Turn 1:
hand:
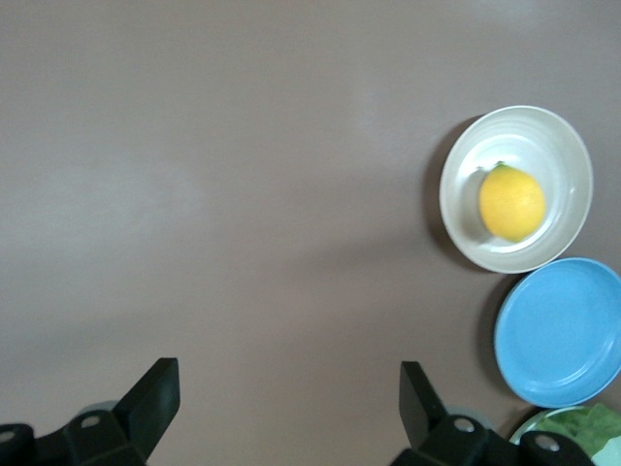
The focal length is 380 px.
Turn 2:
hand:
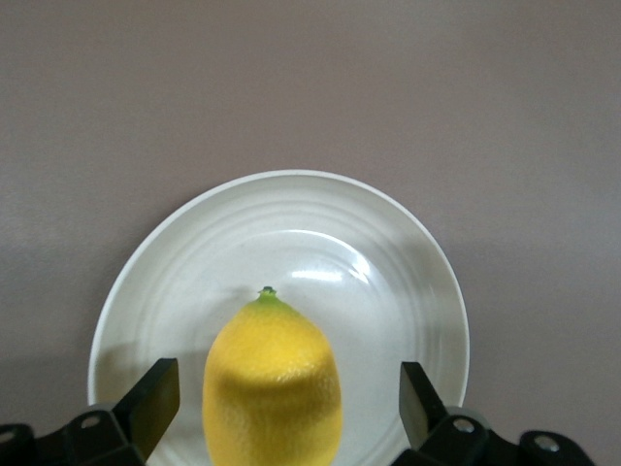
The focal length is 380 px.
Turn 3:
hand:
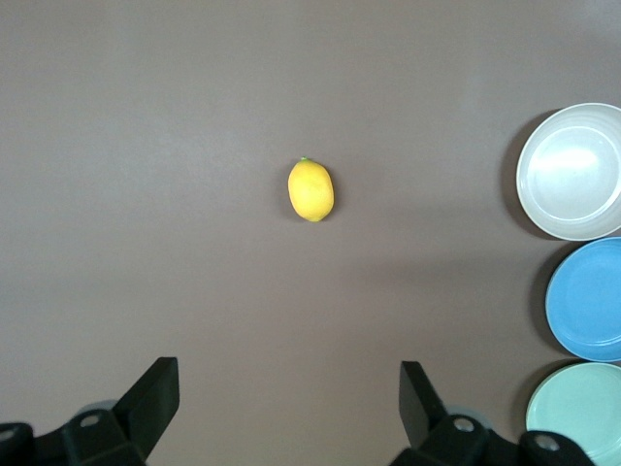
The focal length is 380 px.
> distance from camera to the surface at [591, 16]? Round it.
54 centimeters.
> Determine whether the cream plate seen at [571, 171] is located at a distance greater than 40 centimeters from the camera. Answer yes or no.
Yes.
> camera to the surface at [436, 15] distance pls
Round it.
54 centimeters.
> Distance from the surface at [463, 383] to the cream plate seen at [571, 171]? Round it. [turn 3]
37 centimeters.
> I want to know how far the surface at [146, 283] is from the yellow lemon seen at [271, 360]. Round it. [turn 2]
7 centimeters.
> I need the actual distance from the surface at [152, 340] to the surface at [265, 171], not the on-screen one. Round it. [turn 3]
33 centimeters.
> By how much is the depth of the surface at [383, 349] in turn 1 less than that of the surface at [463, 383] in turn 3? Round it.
15 centimeters.
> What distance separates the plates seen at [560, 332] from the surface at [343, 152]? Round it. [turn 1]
37 centimeters.
